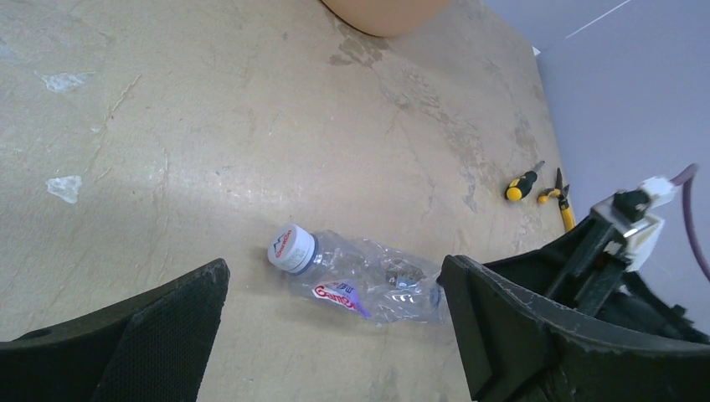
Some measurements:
is the cap seen at column 291, row 247 thinner than 2 inches across
(Y/N) Y
please estimate depth for the yellow-and-black screwdriver seen at column 521, row 184 ~21.0 inches
What depth does the camera see the cap seen at column 291, row 247 at? ~9.5 inches
